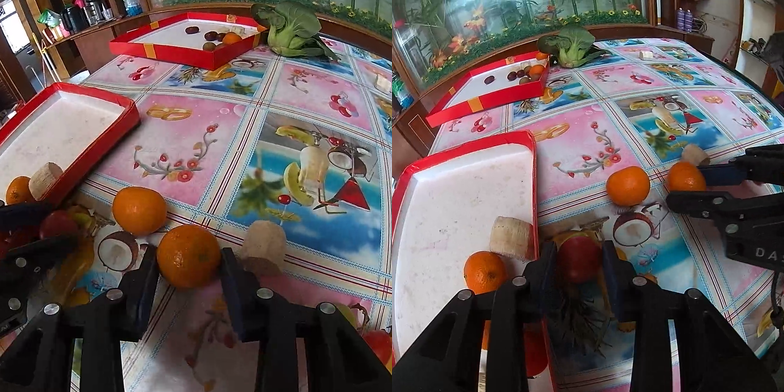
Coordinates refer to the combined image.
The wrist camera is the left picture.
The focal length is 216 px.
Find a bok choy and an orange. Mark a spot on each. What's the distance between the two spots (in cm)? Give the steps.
Bok choy: pixel (290, 30), depth ≈ 23.0 cm
Orange: pixel (188, 262), depth ≈ 10.0 cm
Gap across the image ≈ 33.2 cm
Depth gap = 23.0 − 10.0 = 13.0 cm
Distance = √(gap across the image² + depth gap²) = √(33.2² + 13.0²) = 35.7 cm
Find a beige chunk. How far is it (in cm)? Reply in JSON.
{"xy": [262, 244], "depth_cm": 10.7}
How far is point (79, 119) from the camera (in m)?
0.234
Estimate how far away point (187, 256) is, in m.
0.101
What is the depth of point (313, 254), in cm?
11.9
